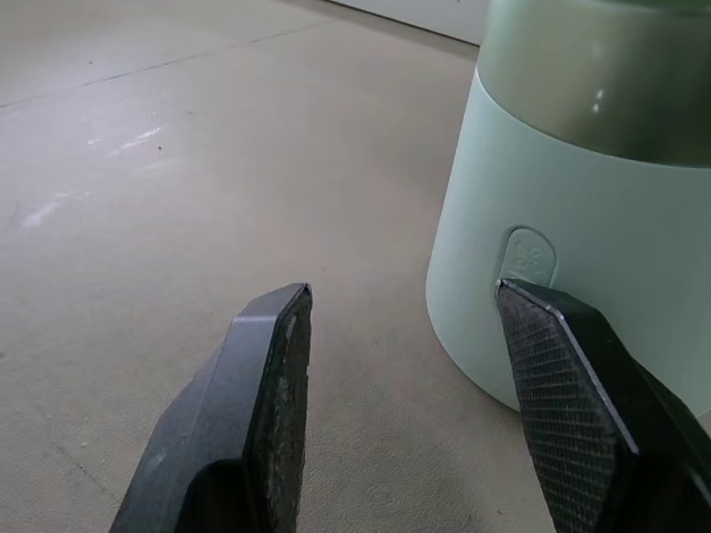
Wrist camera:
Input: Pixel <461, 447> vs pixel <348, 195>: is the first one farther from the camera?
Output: No
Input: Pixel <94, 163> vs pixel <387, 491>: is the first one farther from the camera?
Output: Yes
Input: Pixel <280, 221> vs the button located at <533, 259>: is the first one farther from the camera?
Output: Yes
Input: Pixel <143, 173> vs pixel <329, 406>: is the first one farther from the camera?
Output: Yes
